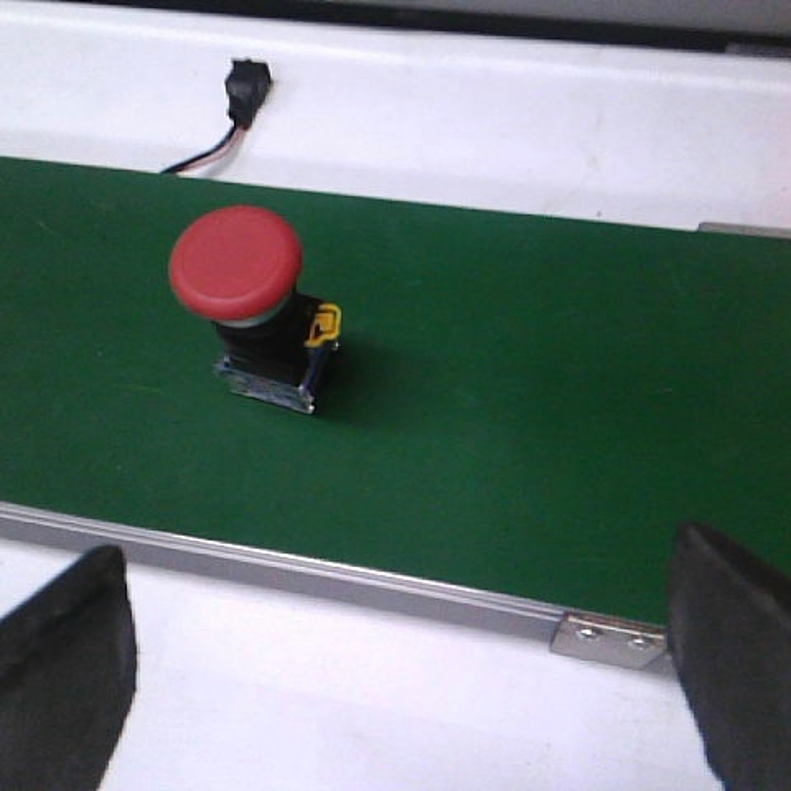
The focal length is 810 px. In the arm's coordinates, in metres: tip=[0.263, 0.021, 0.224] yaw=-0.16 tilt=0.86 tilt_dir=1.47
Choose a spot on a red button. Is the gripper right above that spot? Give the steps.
Red button: pixel (236, 259)
Spot straight below the gripper: (453, 736)
Gap right in the picture ≈ -0.048 m
Gap up in the picture ≈ 0.104 m
Picture right, in the arm's axes = (cos(yaw), sin(yaw)) = (cos(-0.16), sin(-0.16)) = (0.987, -0.159)
Picture up, in the arm's axes = (-sin(yaw), cos(yaw)) = (0.159, 0.987)
Move = gap right × picture right + gap up × picture up = -0.048 × (0.987, -0.159) + 0.104 × (0.159, 0.987) = (-0.031, 0.110) m
New position = tip + move = (0.263, 0.021) + (-0.031, 0.110) = (0.232, 0.131) m
Distance to move = √((-0.031)² + 0.110²) = 0.114 m
Lined up (within 0.02 m)? 0.114 ≥ 0.02, so no
